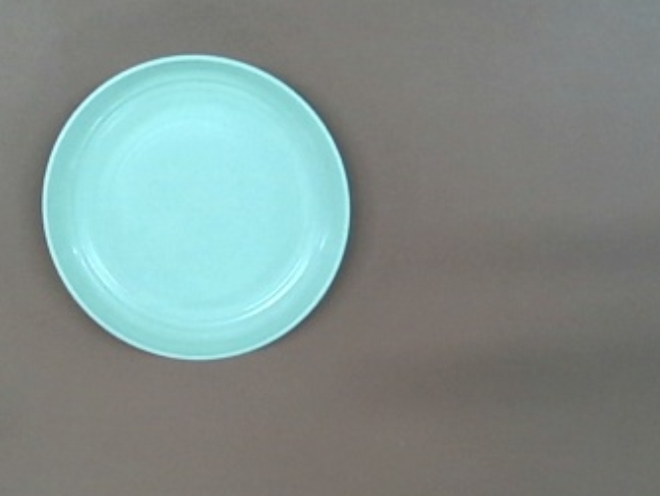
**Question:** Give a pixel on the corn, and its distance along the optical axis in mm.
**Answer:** I don't see the corn anywhere in the frame.

**Question:** What is the distance between the camera and the spot at pixel <659, 305>?
**Answer:** I'd estimate 559 millimeters.

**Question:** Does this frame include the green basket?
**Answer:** no

**Question:** I'd like the distance from the camera to the green plate at <196, 208>.
**Answer:** Roughly 512 millimeters from the viewpoint.

